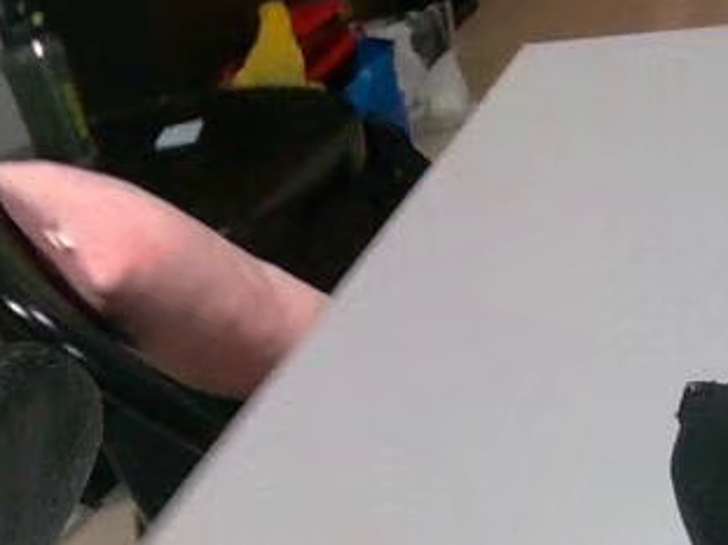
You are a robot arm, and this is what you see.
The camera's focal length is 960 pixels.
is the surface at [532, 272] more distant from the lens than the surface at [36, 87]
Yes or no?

No.

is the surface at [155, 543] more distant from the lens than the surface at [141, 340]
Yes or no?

No.

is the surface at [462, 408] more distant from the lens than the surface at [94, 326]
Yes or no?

No.

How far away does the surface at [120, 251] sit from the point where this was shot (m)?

Maybe 0.696 m.

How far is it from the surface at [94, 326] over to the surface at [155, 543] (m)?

approx 0.328 m

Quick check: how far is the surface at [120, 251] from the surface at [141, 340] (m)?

roughly 0.067 m

